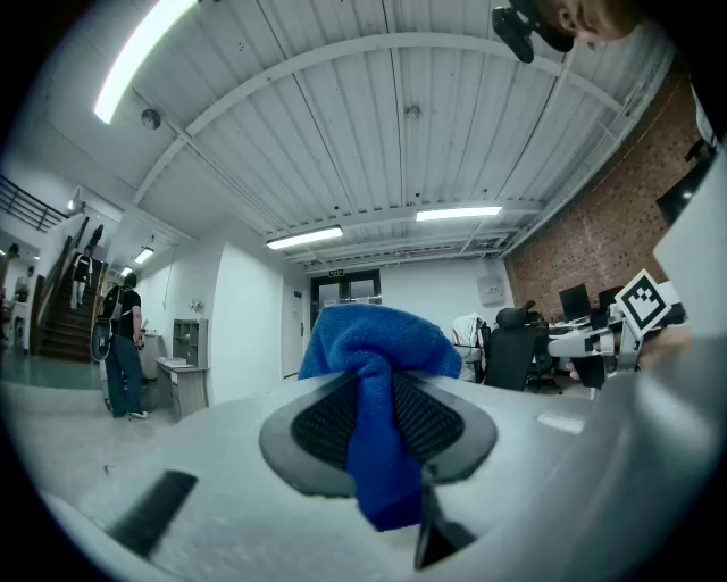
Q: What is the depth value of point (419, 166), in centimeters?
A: 172.8 cm from the camera.
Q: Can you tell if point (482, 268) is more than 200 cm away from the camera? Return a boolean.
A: true
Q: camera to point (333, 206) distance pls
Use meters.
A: It's roughly 2.323 m from the lens.
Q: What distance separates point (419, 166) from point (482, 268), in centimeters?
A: About 306.3 cm apart.
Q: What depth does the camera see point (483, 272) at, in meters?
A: It's 3.683 m away.
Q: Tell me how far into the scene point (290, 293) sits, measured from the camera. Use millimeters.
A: Depth: 3468 mm.
